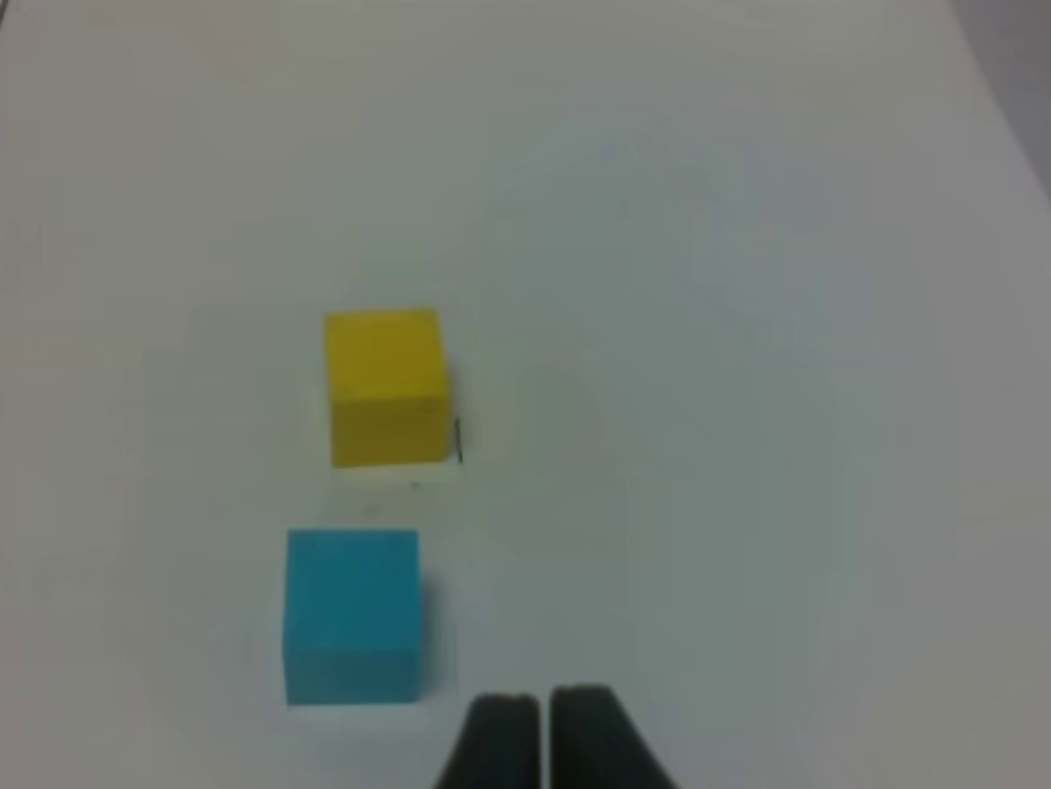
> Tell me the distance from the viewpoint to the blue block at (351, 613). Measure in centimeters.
35.1 cm
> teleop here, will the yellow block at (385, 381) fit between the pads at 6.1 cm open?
yes
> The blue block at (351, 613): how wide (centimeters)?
4.1 cm
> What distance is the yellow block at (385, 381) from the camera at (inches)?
15.8 in
